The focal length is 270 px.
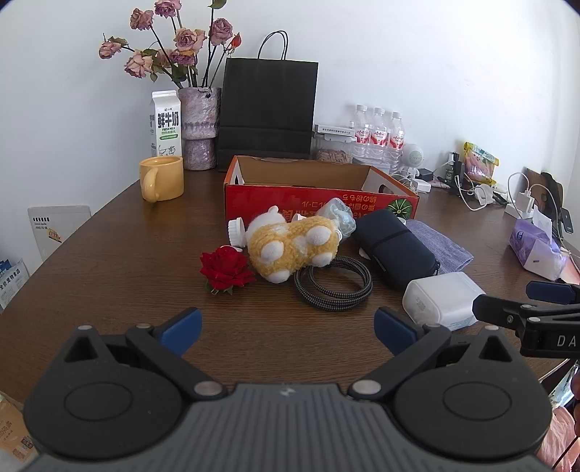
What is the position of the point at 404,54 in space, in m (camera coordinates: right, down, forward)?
(0.389, -0.629, 0.684)

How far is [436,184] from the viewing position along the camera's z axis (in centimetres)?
84.1

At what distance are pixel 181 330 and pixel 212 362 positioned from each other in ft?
0.388

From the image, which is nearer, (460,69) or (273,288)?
(273,288)

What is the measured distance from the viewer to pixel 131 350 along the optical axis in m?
0.079

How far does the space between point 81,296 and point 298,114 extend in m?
0.649

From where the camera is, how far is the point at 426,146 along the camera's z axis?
0.845 metres

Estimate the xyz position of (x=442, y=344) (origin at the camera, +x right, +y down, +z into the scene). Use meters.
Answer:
(0.053, 0.035, 0.077)

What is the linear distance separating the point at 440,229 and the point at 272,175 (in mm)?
394

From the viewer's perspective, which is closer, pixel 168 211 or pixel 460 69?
pixel 168 211

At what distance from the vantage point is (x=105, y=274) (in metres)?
0.288

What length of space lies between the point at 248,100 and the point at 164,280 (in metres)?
0.558

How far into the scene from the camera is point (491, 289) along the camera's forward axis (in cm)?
32.3

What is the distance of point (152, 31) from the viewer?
58.2cm

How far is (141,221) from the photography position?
42.2 centimetres

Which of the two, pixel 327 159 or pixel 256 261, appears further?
pixel 327 159

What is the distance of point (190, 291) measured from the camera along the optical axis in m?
0.284
